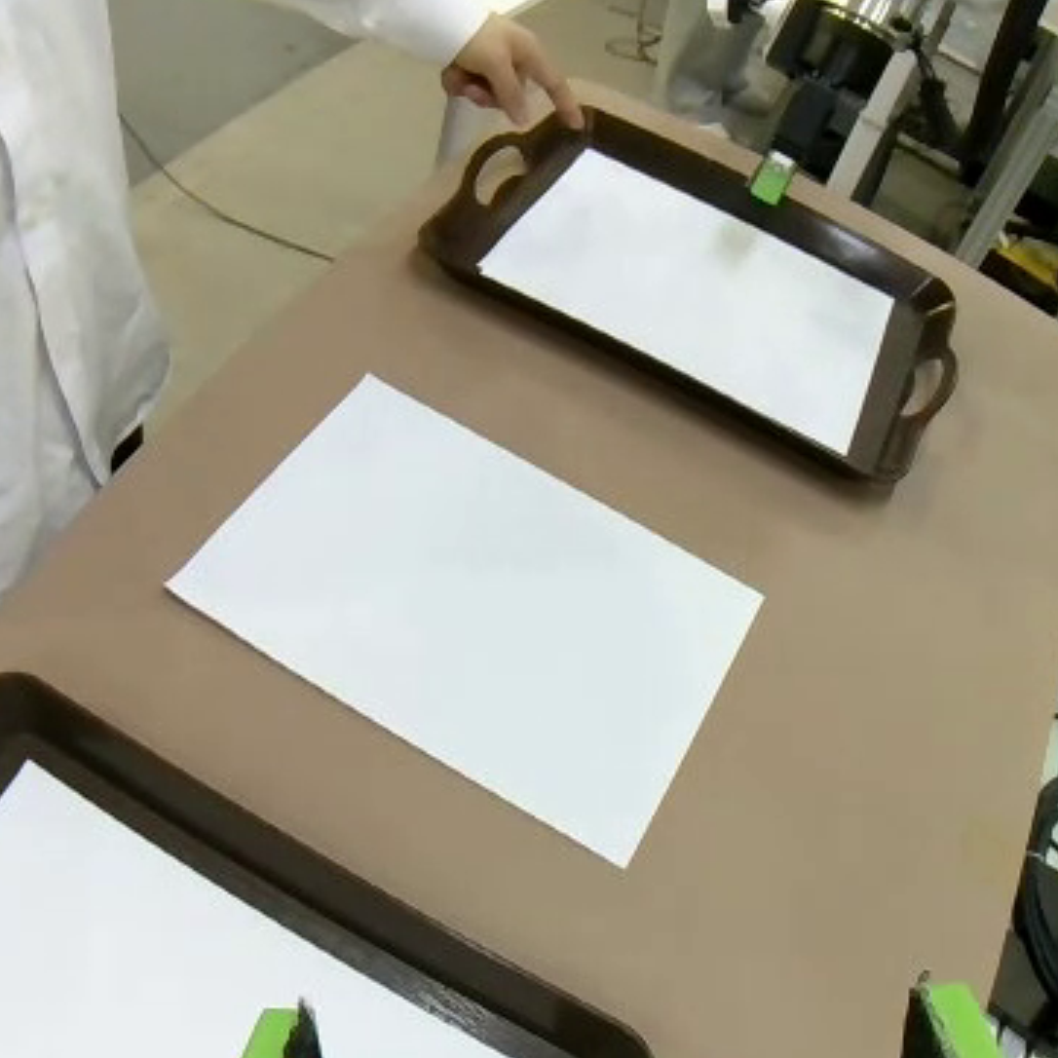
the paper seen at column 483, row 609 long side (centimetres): 29.3
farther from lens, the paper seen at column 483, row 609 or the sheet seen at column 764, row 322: sheet
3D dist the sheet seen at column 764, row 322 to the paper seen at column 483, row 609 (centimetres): 36.3
